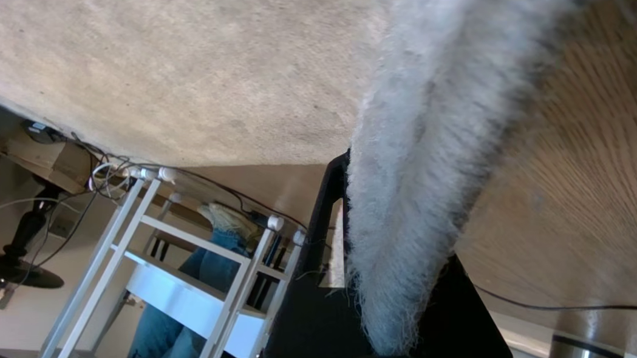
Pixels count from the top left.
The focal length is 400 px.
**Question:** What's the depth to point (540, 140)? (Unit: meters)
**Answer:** That's 0.295 m.

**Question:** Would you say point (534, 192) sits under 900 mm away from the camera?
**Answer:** yes

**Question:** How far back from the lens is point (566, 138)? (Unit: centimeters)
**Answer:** It's about 27.6 cm away.

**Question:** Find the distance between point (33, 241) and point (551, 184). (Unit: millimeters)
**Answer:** Around 1985 mm.

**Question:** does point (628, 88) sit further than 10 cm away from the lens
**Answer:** yes

